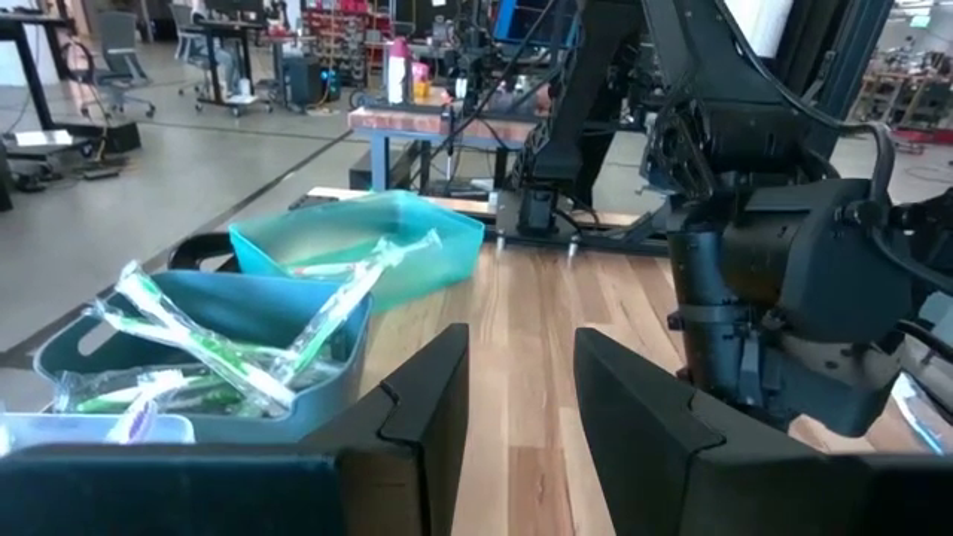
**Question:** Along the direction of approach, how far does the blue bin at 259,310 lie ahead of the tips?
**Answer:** Around 0.296 m

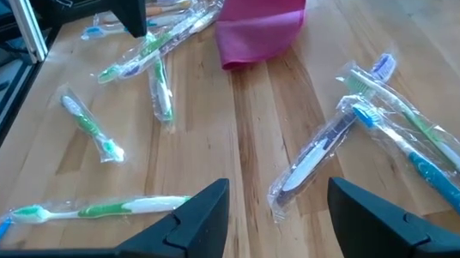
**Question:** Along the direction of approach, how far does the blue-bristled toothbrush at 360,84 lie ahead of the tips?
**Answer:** Around 0.173 m

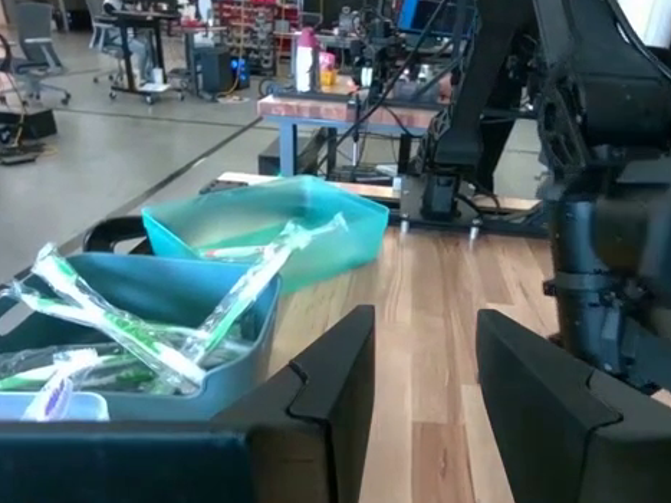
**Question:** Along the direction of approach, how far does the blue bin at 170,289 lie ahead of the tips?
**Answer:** Around 0.296 m

